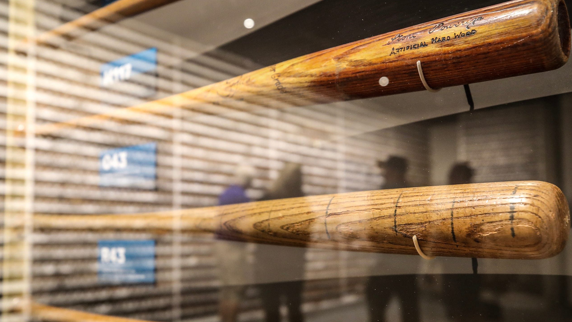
Input: How long would a straight line from the wooden baseball bat located at (377, 221) to pixel (444, 230) be in mm? Roughly is fine. Write numbers in words.
Output: eighty millimetres
Input: Okay, how far behind the wooden baseball bat located at (377, 221) does pixel (280, 126) sit in mm? Roughly is fine. Write numbers in words.
Output: two hundred sixteen millimetres
Input: What's the depth of pixel (444, 230) in this frame in mm? Roughly is fine. Write numbers in words.
Output: seven hundred eighteen millimetres
Input: Give an estimate of the distance between pixel (269, 263) and pixel (280, 126). [mm] Roughly is fine. Write numbers in words.
Output: two hundred millimetres
